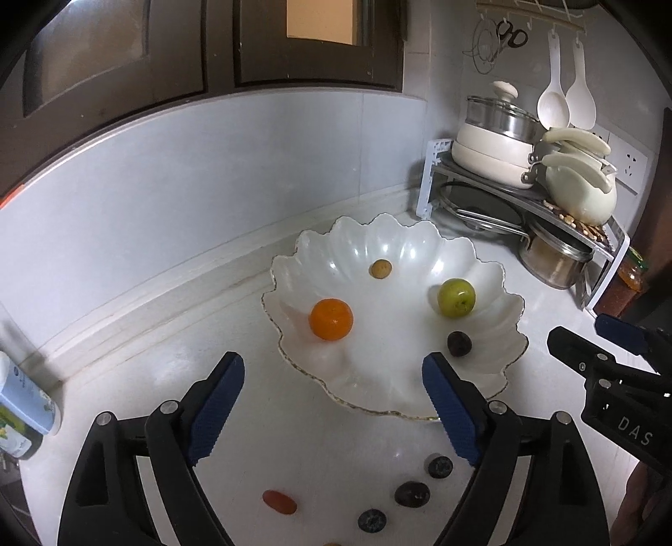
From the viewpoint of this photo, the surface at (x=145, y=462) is 0.16 m away.
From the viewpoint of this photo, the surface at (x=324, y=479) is 0.17 m away.
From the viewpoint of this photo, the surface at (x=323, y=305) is 0.26 m away.
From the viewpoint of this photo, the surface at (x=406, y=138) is 0.43 m away.
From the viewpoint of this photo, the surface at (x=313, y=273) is 0.31 m away.
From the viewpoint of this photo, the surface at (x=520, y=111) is 0.27 m away.
